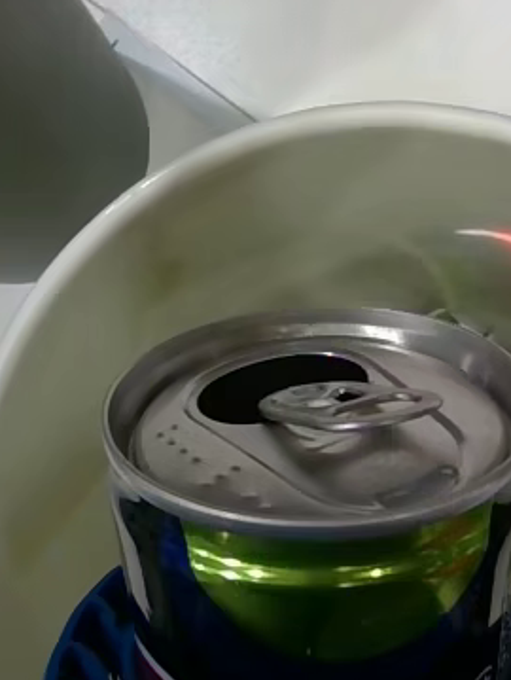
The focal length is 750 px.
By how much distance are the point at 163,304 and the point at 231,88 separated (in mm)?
236

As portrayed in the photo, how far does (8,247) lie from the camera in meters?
0.369

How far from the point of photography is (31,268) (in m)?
0.413

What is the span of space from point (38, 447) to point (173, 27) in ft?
1.052

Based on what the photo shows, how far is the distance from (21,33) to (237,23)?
19.8 centimetres

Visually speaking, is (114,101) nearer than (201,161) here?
No

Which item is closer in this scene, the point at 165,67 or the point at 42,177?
the point at 42,177

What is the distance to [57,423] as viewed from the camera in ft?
0.731

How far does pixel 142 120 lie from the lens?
1.422 ft

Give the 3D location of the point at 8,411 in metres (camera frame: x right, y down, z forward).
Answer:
(-0.065, 0.019, 0.204)

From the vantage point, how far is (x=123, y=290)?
0.229 m

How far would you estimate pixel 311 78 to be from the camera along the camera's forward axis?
1.410 ft

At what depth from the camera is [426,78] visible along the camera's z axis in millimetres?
415

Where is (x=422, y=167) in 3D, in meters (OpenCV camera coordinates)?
(0.046, -0.048, 0.201)

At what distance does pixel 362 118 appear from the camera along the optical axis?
0.180m

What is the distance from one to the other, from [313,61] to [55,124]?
17.5 centimetres

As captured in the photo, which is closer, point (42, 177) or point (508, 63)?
point (42, 177)

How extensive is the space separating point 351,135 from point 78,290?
8.7 centimetres

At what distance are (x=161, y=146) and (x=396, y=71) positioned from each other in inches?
5.66

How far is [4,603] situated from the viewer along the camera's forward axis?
7.89 inches

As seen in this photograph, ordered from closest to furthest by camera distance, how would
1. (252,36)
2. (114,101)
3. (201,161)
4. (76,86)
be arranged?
(201,161), (76,86), (114,101), (252,36)

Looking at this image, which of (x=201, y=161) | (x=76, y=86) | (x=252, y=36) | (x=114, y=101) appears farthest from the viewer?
(x=252, y=36)

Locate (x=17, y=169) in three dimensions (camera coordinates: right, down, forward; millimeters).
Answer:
(-98, -71, 315)
